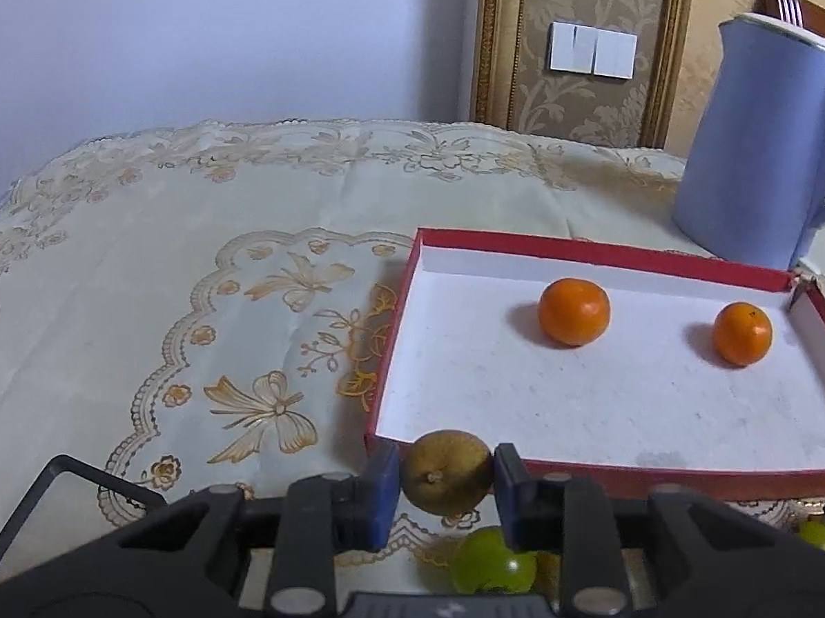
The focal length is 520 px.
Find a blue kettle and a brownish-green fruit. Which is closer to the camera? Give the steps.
Blue kettle: pixel (762, 158), depth ~ 37.8 cm
Brownish-green fruit: pixel (448, 467), depth ~ 13.8 cm
Compare the depths: 13.8 < 37.8
Closer: brownish-green fruit
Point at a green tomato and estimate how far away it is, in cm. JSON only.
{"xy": [482, 567], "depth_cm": 18.1}
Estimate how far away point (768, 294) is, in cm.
36.6
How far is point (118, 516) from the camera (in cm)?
20.2
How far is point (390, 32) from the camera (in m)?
0.828
